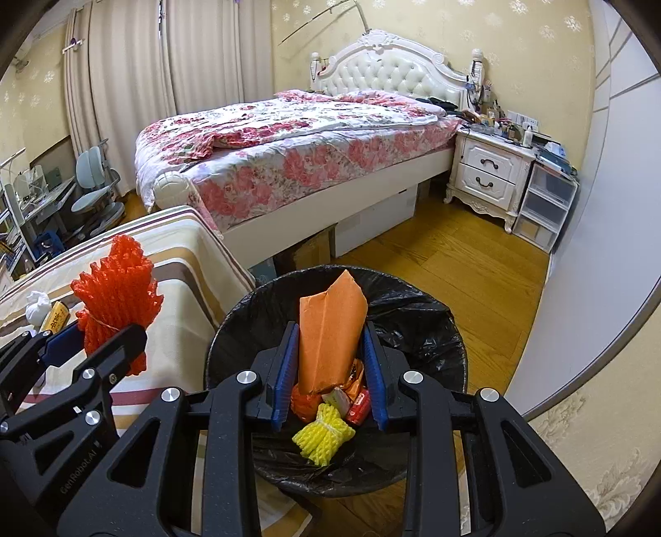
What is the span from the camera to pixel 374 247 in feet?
4.233

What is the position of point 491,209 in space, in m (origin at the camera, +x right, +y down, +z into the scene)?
(1.046, -0.372, 1.397)

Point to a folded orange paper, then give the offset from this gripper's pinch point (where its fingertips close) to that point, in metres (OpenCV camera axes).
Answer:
(330, 330), offset (-0.001, -0.009, -0.022)

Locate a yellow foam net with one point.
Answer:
(322, 433)

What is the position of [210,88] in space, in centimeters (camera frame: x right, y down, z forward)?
(-134.0, -197.3, 207.4)

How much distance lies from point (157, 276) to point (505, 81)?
2155 millimetres

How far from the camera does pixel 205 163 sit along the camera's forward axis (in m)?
0.580

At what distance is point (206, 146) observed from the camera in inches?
22.95

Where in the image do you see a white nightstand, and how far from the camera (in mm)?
(491, 174), 1272 mm

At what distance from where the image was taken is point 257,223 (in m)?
0.758

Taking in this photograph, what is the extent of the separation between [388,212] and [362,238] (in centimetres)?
20.4

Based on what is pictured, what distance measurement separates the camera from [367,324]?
4.52 inches

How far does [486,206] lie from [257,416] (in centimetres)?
176.0

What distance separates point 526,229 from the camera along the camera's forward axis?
1.277 meters

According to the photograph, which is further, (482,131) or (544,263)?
(482,131)

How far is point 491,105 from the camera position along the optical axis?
1297 millimetres

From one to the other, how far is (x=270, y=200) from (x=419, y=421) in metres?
0.758

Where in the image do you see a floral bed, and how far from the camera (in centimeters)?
[298,144], 71.0 centimeters

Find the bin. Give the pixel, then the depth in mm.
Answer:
(429, 322), 267 mm

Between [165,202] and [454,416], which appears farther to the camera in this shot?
[165,202]

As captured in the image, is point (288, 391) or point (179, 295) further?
point (179, 295)

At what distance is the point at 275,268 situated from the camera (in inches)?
38.99
